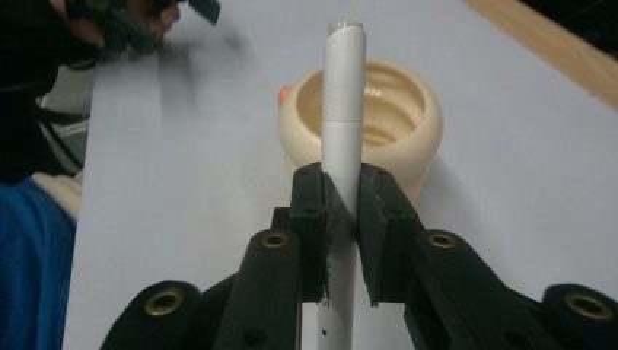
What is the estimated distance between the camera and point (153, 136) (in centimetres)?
33.0

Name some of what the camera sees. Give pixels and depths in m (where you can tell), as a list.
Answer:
- cream holder (407, 127)
- white pen (343, 124): 0.082 m

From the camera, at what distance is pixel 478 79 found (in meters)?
0.342

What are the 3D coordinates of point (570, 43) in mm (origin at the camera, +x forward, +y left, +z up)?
(399, -332, 167)

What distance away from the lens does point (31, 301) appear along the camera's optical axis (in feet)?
0.834

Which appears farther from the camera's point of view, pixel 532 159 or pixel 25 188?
pixel 25 188

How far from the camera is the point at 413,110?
21.2 centimetres

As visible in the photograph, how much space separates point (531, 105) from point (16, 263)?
0.490m

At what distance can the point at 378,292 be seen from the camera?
75 mm

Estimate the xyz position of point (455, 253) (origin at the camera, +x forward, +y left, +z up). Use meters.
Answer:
(0.063, -0.029, -0.016)

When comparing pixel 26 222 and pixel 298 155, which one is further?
pixel 26 222

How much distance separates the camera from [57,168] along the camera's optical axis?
1.447 feet

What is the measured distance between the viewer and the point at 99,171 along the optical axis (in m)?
0.308

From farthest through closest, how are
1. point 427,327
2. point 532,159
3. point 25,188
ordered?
point 25,188
point 532,159
point 427,327

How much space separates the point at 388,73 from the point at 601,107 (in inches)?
9.68

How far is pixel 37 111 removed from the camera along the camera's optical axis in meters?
0.459

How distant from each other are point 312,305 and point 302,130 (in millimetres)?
124

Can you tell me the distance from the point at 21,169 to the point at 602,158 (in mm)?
646
